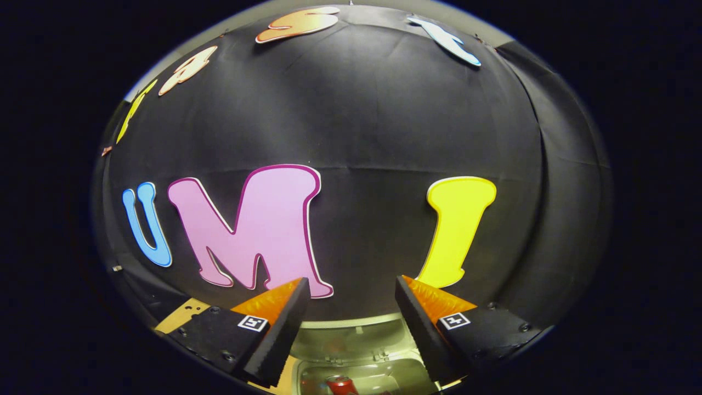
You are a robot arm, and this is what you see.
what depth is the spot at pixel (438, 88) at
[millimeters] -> 224 millimeters
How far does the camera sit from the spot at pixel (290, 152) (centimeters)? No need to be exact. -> 25 centimeters
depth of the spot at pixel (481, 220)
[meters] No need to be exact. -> 0.29 meters
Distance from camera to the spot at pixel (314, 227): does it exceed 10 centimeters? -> Yes
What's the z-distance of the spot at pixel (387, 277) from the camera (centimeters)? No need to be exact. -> 32 centimeters
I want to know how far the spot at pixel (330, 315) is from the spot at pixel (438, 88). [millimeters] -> 620 millimeters
